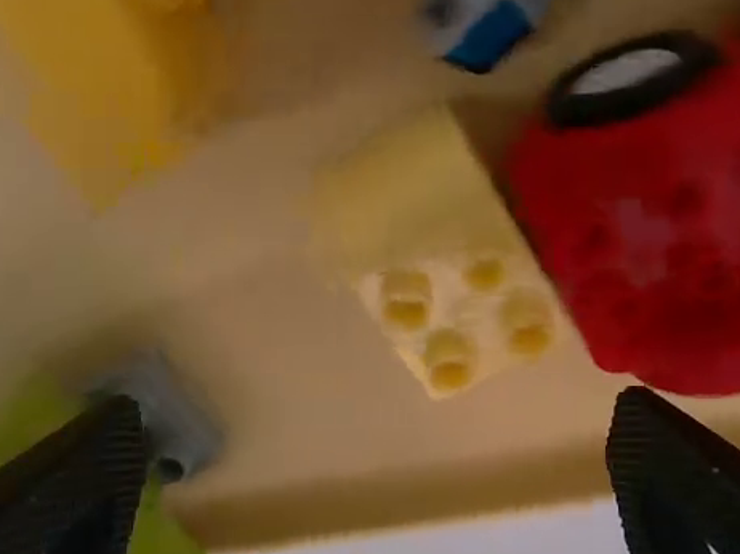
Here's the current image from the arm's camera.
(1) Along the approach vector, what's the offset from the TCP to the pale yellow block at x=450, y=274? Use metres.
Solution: 0.029
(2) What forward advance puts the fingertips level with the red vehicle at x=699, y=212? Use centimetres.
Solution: 2.0
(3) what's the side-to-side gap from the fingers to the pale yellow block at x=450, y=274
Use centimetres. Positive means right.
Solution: 1.4
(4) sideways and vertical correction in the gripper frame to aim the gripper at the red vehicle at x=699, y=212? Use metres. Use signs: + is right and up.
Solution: 0.052, 0.026
